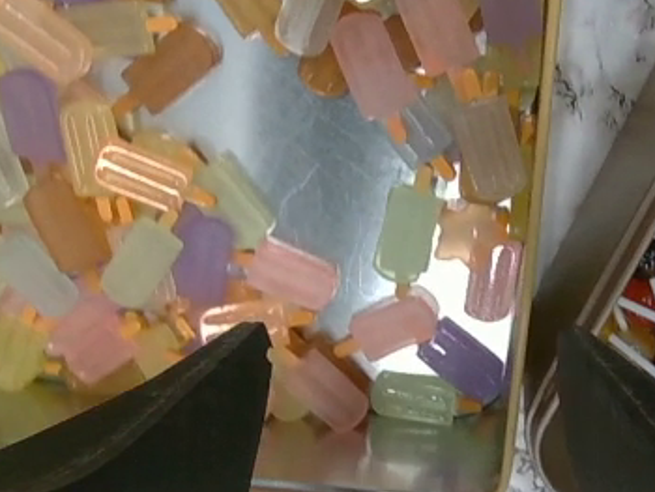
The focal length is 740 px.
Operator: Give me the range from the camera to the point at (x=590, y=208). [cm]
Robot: 19.4 cm
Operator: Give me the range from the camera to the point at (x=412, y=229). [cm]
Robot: 21.0 cm
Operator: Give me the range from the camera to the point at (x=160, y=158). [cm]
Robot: 21.7 cm
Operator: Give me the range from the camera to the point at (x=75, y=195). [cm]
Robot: 22.5 cm
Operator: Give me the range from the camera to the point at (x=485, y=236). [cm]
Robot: 20.5 cm
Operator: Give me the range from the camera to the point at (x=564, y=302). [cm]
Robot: 18.1 cm
